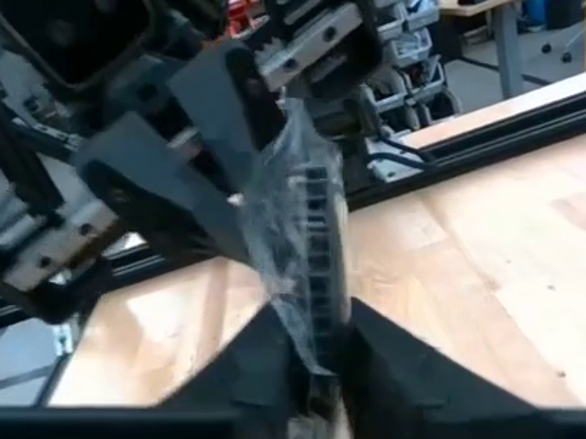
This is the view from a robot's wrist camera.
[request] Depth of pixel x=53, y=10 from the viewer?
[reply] 5.8 inches
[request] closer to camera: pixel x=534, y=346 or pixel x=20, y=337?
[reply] pixel x=534, y=346
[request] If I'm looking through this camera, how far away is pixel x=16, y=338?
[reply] 90.4 inches
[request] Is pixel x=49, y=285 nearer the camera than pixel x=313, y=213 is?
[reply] no
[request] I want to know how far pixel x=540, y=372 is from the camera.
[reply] 11.6 inches
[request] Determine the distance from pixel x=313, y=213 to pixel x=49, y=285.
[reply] 5.7 inches
